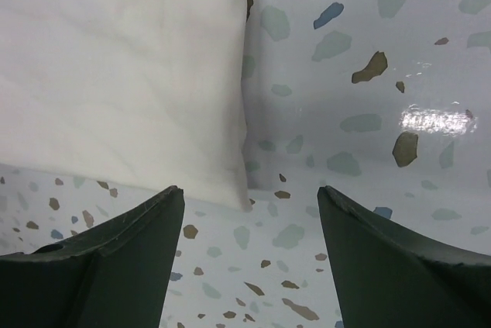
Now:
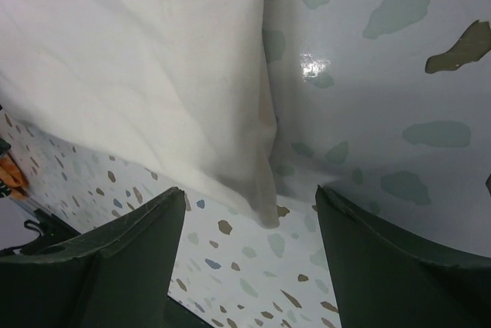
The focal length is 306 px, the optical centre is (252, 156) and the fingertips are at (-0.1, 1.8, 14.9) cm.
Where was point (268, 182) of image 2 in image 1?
[243, 177]
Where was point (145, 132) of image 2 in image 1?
[118, 146]
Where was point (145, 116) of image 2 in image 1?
[120, 131]
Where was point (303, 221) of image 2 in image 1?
[266, 208]
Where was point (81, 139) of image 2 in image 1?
[32, 161]
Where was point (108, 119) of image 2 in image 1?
[69, 138]
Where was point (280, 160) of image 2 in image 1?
[248, 158]
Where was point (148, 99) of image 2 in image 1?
[127, 114]
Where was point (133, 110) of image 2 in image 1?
[104, 126]
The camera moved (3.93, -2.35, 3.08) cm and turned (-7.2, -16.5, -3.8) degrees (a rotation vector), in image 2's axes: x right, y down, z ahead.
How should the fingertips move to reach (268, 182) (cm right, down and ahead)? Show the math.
Same point in image 1: (243, 177)
Lens distortion: small
With the camera's turn undone = (243, 177) rotated by (7.2, 16.5, 3.8) degrees = (333, 141)
Disparity in x = 333 - 268 = 65 px
Pixels from centre = 333 - 252 = 81 px
Depth = (focal length * move right - pixels from centre * move ahead) / disparity = (306 * 3.93 - 81 * 3.08) / 65 = (1202.58 - 249.48) / 65 = 953.1 / 65 = 14.7 cm
Right of the camera = (x - centre x) * depth / focal length = (268 - 252) * 14.7 / 306 = 0.8 cm
Down from the camera = (y - centre y) * depth / focal length = (182 - 156) * 14.7 / 306 = 1.2 cm
Offset = (right, down, depth) - fingertips = (0.8, 1.2, 14.7) - (-0.1, 1.8, 14.9) = (0.9, -0.6, -0.2) cm
Is that point where the fingertips would close? yes
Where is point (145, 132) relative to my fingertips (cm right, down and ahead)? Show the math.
Same point in image 1: (118, 146)
Lens distortion: small
With the camera's turn undone = (118, 146) rotated by (7.2, 16.5, 3.8) degrees = (215, 104)
Disparity in x = 215 - 145 = 70 px
Pixels from centre = 215 - 252 = -37 px
Depth = (focal length * move right - pixels from centre * move ahead) / disparity = (306 * 3.93 - (-37) * 3.08) / 70 = (1202.58 - (-113.96)) / 70 = 1316.54 / 70 = 18.8 cm
Right of the camera = (x - centre x) * depth / focal length = (145 - 252) * 18.8 / 306 = -6.6 cm
Down from the camera = (y - centre y) * depth / focal length = (132 - 156) * 18.8 / 306 = -1.5 cm
Offset = (right, down, depth) - fingertips = (-6.6, -1.5, 18.8) - (-0.1, 1.8, 14.9) = (-6.5, -3.3, 3.9) cm
Is that point where the fingertips would close? no
